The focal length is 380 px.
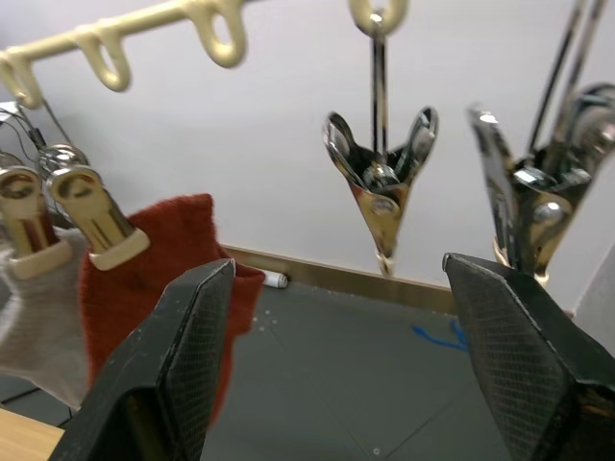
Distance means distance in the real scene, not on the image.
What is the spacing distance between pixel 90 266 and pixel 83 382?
81 mm

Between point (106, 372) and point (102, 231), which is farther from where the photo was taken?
point (102, 231)

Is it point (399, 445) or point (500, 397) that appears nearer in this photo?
point (500, 397)

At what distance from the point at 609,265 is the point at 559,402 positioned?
37.73 inches

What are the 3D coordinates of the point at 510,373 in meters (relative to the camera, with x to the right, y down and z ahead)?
(0.039, 0.028, 0.072)

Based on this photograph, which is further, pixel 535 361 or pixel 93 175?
pixel 93 175

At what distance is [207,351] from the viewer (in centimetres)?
7.7

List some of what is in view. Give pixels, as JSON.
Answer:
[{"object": "empty clip", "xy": [380, 183]}]

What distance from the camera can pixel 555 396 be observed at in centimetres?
6.0

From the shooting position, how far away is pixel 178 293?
0.077m

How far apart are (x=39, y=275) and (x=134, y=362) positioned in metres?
0.136

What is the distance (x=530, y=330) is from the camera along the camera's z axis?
0.067 m

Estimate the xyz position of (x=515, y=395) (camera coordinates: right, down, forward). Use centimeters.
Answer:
(4.0, 3.2, 7.0)

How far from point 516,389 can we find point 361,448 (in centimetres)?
89.1

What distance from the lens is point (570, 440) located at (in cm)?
6.1

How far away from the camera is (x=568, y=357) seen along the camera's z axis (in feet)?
0.198

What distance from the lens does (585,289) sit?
894mm

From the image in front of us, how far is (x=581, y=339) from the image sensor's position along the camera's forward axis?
6.3cm
